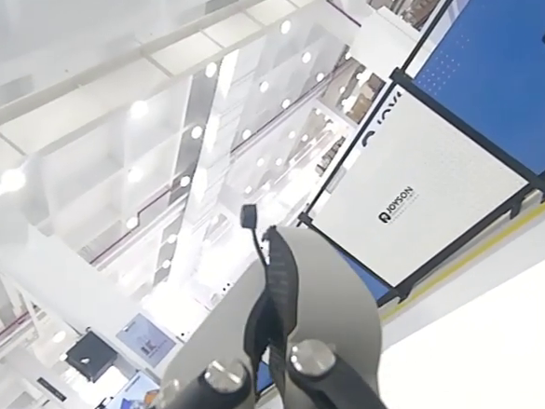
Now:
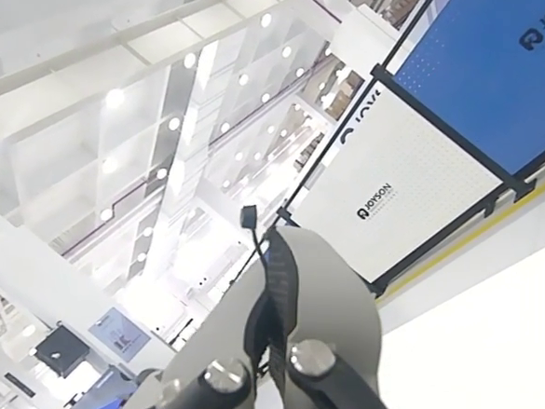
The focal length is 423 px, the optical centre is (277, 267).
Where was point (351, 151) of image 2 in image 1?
[373, 154]
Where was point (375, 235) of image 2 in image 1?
[398, 238]
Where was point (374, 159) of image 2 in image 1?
[395, 162]
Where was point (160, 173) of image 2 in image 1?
[183, 181]
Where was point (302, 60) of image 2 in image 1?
[322, 64]
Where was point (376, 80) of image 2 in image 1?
[396, 83]
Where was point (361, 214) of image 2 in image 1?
[383, 218]
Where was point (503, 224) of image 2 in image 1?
[529, 226]
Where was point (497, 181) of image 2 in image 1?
[523, 181]
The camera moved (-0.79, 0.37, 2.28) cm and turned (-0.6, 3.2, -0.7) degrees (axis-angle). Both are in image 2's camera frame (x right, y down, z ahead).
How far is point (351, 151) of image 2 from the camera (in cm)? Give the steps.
Match in image 1: (373, 154)
Lens distortion: small
Corrected for the turn = (373, 154) rotated by (0.6, -3.2, 0.7) degrees = (350, 152)
Disparity in x = 350 - 351 = -1 px, too small to triangulate
Depth by eye ≈ 273.2 cm
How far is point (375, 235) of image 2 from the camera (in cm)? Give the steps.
Match in image 1: (398, 238)
Lens distortion: small
Corrected for the turn = (398, 238) rotated by (0.6, -3.2, 0.7) degrees = (373, 235)
Disparity in x = 373 - 375 = -2 px, too small to triangulate
Depth by eye ≈ 300.9 cm
